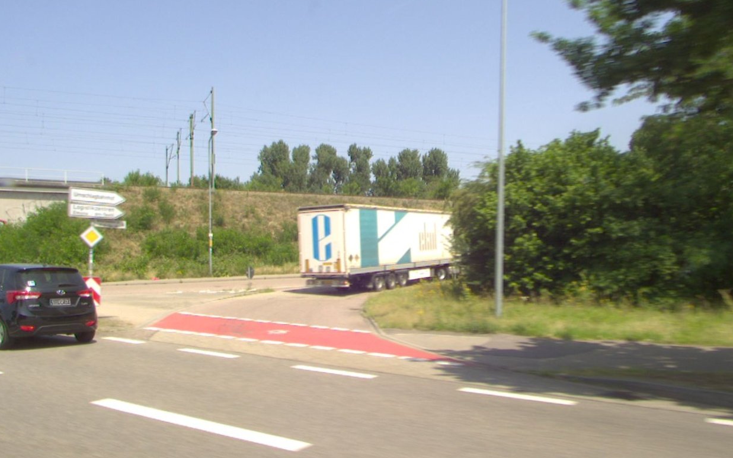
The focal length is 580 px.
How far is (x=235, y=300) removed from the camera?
23260 mm

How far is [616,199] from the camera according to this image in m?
17.4

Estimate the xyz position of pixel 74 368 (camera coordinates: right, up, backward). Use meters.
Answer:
(-4.46, -2.05, -8.77)

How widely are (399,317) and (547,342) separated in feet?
18.4

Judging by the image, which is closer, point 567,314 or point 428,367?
point 428,367

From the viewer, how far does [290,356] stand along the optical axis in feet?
34.1

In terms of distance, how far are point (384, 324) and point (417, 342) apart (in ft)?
9.38

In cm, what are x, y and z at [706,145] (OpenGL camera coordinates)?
(945, 222, -1636)

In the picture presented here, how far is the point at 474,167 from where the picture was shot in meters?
23.6

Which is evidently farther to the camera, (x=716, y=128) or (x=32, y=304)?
(x=716, y=128)

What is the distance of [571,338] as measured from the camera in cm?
1222

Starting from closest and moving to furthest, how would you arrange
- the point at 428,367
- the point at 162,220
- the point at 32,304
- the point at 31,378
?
the point at 31,378
the point at 428,367
the point at 32,304
the point at 162,220

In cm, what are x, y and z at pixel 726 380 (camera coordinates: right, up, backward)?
(490, -198, -781)

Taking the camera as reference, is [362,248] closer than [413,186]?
Yes

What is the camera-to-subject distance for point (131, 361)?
954cm

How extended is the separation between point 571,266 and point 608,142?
5.04 metres

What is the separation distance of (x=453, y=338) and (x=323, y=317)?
6.41m

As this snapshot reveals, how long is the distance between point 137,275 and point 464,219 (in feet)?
70.6

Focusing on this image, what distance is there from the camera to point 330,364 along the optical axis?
31.6 ft

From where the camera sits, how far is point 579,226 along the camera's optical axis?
1787cm

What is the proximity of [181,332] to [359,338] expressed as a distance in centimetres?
428

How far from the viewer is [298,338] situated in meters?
13.1

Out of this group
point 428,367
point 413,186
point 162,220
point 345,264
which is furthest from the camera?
point 413,186
